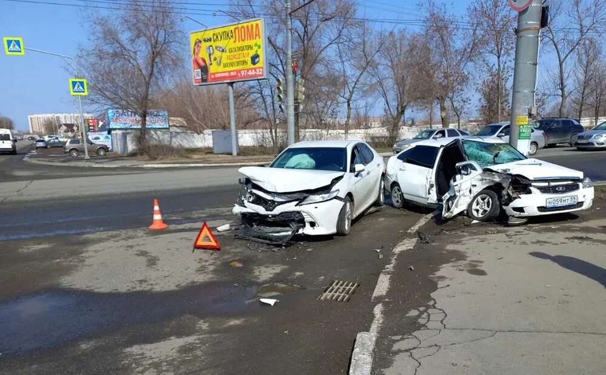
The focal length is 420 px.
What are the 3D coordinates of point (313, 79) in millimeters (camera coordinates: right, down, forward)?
(839, -8556, 33562)

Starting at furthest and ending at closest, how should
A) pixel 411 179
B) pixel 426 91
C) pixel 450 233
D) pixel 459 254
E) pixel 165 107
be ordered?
1. pixel 165 107
2. pixel 426 91
3. pixel 411 179
4. pixel 450 233
5. pixel 459 254

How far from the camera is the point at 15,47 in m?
20.8

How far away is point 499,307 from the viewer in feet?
13.4

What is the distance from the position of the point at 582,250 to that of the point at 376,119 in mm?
67223

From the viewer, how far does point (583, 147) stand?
73.7 feet

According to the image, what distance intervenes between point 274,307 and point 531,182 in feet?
15.8

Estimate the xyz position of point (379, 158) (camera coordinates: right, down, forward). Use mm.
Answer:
(1802, -691, 9977)

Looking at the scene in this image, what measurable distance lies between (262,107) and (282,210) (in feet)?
94.6

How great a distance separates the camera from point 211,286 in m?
5.28

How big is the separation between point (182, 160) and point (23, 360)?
26483mm

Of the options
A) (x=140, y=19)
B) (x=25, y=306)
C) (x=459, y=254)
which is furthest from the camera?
(x=140, y=19)

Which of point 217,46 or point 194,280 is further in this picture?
point 217,46

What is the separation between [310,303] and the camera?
15.3ft

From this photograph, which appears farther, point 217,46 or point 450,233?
point 217,46

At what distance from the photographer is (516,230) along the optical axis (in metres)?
6.90

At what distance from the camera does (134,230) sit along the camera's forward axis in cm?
840

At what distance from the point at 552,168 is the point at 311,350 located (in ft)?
19.1

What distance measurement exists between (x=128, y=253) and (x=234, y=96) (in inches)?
1155

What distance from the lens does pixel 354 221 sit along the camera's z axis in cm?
837

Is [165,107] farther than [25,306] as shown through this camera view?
Yes

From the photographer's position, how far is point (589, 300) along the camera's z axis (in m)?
4.12

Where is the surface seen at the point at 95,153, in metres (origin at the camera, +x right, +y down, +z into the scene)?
(-20.85, -3.38, 42.62)
